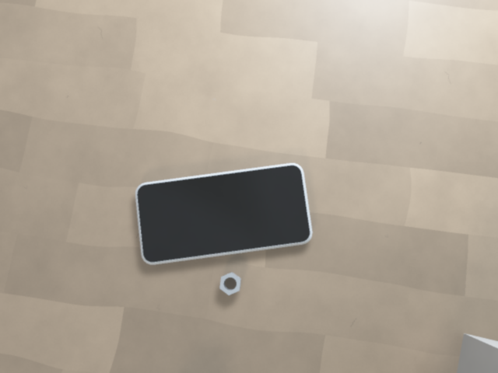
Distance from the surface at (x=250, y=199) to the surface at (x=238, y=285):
71 mm
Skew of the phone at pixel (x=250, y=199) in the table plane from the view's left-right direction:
7 deg
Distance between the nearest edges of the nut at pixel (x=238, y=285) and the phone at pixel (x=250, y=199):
15 mm
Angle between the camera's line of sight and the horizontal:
82 deg
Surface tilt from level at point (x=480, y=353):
90 deg
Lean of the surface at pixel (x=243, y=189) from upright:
90 deg
